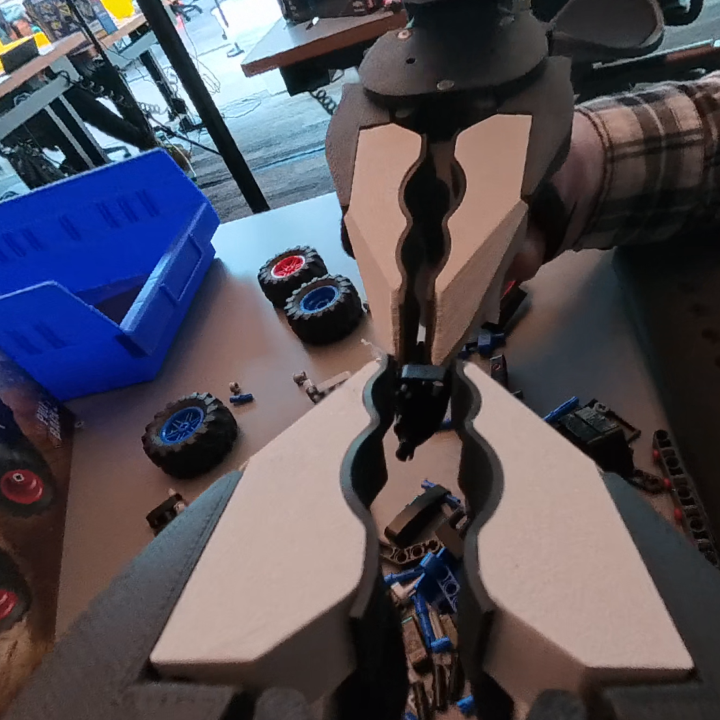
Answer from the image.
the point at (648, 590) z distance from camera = 6.4 centimetres
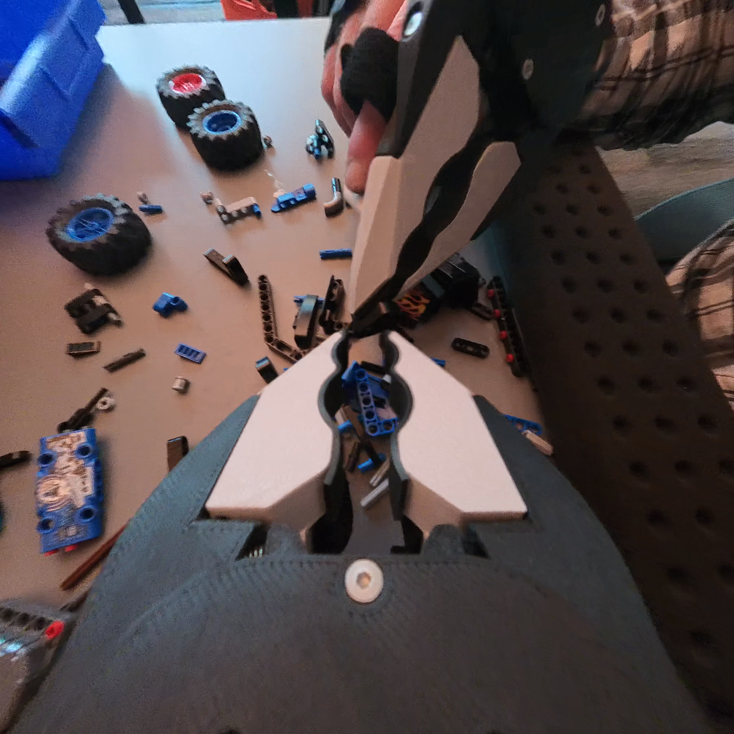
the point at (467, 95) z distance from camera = 11.3 centimetres
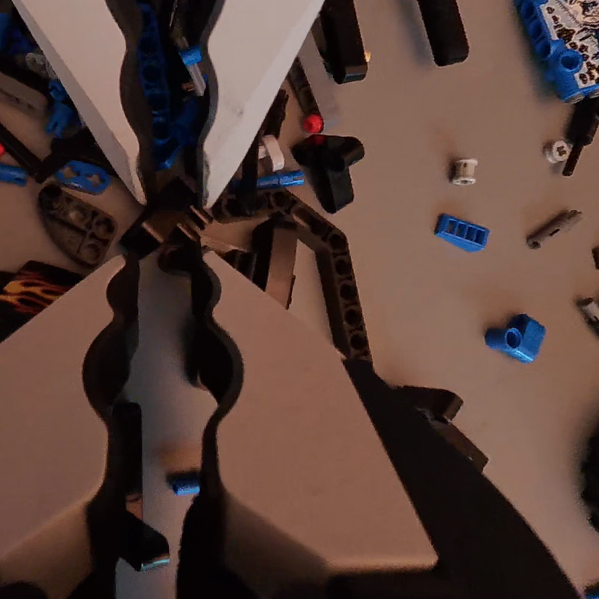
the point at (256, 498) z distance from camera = 7.1 centimetres
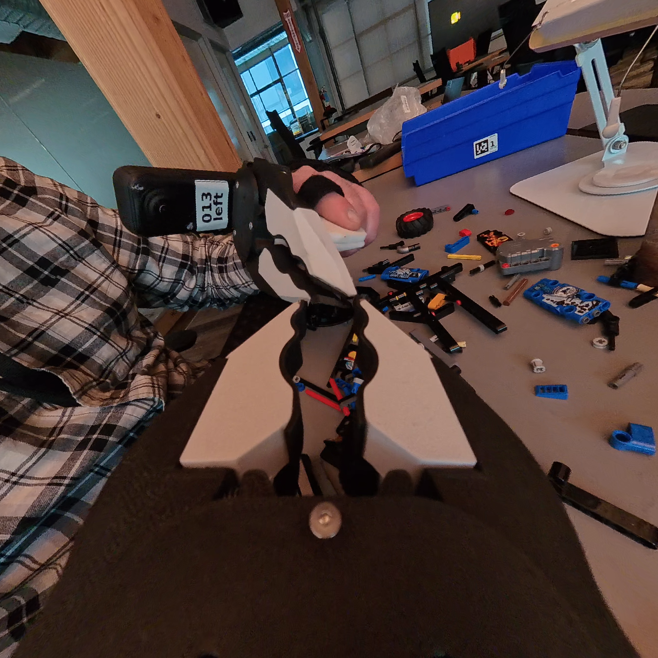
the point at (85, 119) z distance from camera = 221.9 centimetres
